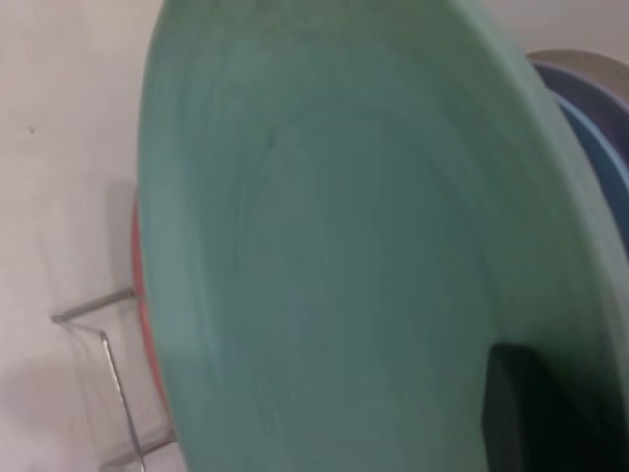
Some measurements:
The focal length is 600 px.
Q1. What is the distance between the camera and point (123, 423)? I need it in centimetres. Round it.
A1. Point (123, 423) sits about 33 centimetres away.

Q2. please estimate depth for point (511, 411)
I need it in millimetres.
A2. Its depth is about 102 millimetres.

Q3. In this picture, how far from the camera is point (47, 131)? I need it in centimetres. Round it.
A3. 34 centimetres.

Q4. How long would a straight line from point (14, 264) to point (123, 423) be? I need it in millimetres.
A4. Just about 104 millimetres.

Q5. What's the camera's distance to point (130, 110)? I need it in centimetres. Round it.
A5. Point (130, 110) sits about 36 centimetres away.

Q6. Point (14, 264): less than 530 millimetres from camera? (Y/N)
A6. Y

